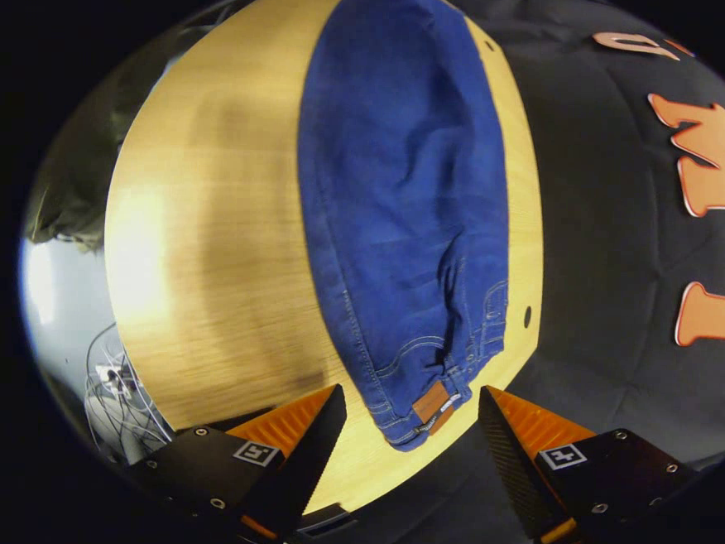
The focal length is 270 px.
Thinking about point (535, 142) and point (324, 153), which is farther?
point (535, 142)

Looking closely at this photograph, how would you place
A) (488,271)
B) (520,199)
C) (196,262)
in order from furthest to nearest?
(520,199), (488,271), (196,262)

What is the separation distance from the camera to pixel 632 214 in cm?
31.7

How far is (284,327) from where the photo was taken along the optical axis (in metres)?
0.14

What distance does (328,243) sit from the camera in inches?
5.91

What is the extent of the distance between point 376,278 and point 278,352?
8.1cm

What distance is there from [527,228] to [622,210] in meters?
0.25

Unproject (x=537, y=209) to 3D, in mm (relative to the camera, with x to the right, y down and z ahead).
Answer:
(380, -164, 479)

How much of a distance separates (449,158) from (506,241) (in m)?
0.19

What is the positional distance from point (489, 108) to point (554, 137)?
30.1 cm

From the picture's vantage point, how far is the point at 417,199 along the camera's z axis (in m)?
0.19

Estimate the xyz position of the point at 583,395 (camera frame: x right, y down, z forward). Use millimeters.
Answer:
(516, 345, 404)

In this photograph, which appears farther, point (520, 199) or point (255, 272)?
point (520, 199)

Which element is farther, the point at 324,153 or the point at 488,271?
the point at 488,271

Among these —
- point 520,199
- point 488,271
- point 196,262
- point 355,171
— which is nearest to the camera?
point 196,262

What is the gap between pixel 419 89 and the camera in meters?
0.19

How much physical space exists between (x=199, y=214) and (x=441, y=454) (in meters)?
0.46

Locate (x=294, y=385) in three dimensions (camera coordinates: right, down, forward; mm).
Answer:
(-44, 76, 143)

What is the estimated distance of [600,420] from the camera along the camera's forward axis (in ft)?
1.10

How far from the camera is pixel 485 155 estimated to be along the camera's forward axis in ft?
0.92

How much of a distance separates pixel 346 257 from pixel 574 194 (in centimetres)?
57.5

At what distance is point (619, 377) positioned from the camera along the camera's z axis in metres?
0.35

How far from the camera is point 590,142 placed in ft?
1.18
